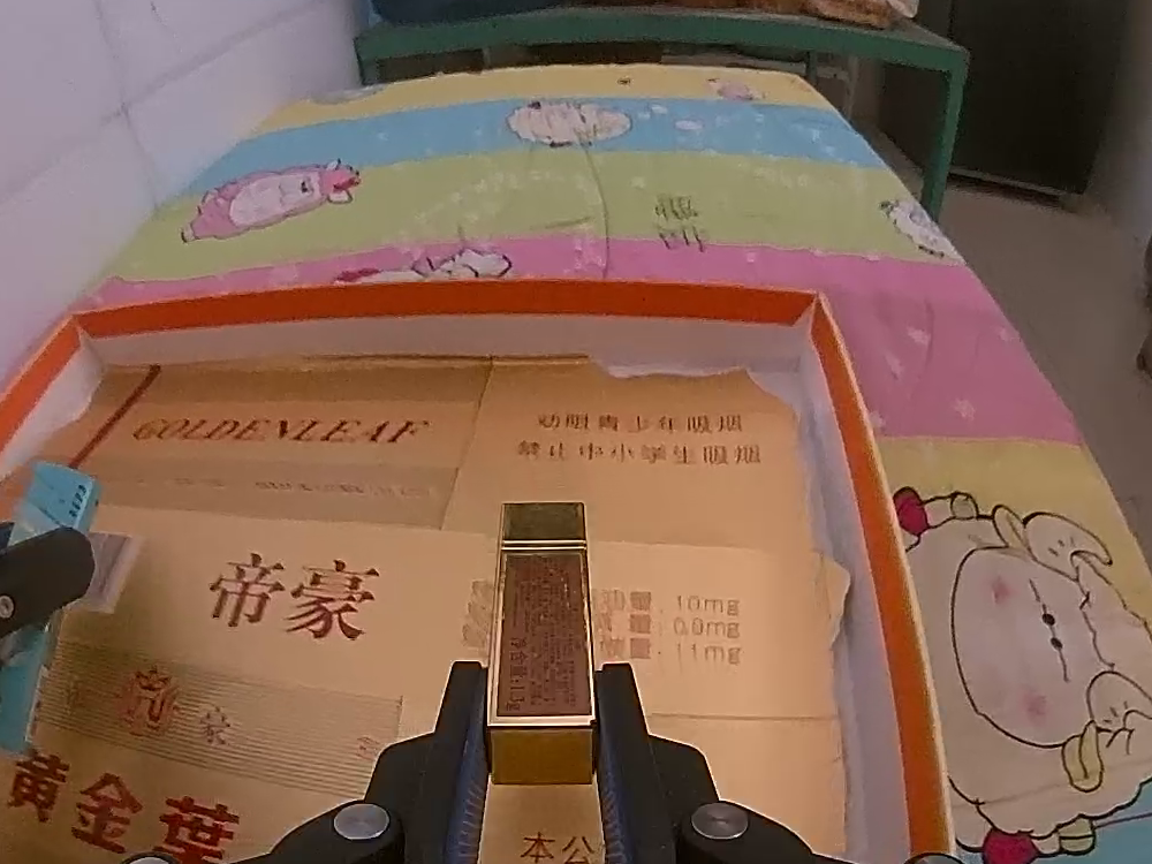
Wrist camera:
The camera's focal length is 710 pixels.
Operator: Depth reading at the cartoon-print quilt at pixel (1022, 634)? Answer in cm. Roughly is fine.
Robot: 16 centimeters
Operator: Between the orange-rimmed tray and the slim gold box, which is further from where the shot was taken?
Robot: the orange-rimmed tray
